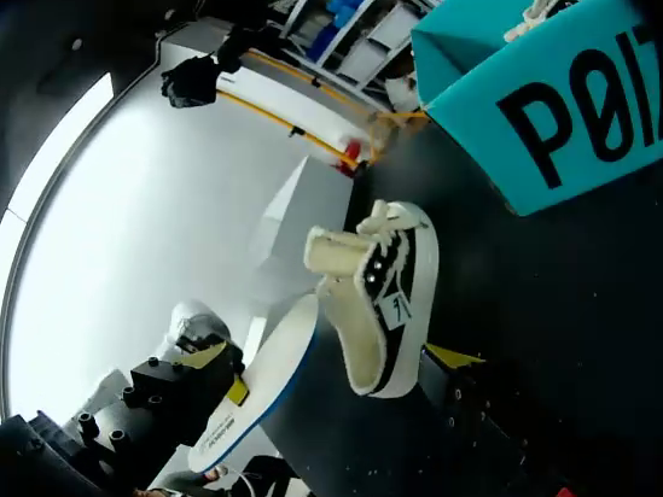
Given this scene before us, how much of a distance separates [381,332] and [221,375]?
0.578 ft

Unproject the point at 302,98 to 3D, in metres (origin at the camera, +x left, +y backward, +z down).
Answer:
(0.260, -2.044, -1.381)

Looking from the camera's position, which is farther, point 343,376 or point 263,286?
point 263,286

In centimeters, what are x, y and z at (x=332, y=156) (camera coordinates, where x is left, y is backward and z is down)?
(-1.2, -224.4, -84.9)

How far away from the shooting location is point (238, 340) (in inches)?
60.21

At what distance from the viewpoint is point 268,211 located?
893 mm

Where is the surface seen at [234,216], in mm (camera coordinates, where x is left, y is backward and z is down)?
(681, -1709, -231)

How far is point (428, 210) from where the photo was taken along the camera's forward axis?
13.83 inches

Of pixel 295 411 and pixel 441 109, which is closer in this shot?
pixel 441 109

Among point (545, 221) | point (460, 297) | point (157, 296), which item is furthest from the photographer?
point (157, 296)

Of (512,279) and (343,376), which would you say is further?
(343,376)

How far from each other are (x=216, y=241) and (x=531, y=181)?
1.728 meters

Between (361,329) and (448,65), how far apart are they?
0.374 m

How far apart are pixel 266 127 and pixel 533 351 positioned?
2.294 m

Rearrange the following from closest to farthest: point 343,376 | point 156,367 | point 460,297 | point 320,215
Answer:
1. point 156,367
2. point 460,297
3. point 343,376
4. point 320,215

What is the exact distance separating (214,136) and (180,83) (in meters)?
0.653

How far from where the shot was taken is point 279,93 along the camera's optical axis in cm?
202.9

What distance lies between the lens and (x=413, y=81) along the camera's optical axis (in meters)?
1.878

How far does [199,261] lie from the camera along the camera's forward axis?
60.09 inches

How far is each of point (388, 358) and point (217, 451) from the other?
196 millimetres

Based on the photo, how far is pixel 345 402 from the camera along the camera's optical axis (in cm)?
31.7

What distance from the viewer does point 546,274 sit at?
0.535 ft

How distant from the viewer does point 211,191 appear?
1.663 meters
